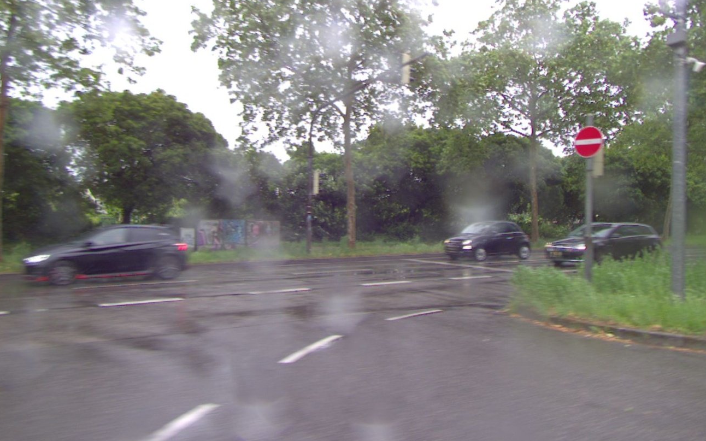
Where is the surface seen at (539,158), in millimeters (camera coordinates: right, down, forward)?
(11773, -3788, 35156)

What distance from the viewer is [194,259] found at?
14477 millimetres

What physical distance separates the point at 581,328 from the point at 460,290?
3.98 m

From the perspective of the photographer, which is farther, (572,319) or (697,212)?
(697,212)

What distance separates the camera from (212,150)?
74.8ft

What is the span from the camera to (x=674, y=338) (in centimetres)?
702

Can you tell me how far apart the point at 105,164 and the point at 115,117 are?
6.37 ft

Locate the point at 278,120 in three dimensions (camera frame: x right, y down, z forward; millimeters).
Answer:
(-3029, -3890, 21500)

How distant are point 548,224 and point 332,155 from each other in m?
18.5

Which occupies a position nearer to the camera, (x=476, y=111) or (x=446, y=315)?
(x=446, y=315)

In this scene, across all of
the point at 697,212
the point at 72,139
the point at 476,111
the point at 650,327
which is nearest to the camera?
the point at 650,327

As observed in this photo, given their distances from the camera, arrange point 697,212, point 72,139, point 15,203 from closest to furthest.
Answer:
point 15,203 → point 72,139 → point 697,212

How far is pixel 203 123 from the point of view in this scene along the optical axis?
75.8 feet

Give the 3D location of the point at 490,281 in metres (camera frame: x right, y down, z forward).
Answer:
(3.31, 1.42, 13.32)

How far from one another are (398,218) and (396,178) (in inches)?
114

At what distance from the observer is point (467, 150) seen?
2950 cm

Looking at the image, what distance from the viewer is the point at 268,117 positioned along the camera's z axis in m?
21.1

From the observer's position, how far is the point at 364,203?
31.0 meters

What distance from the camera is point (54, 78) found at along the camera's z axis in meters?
18.3

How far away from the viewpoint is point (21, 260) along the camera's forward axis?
594 inches

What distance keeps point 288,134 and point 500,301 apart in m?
13.1

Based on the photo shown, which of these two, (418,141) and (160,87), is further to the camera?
(418,141)

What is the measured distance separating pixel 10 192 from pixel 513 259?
18.0 meters
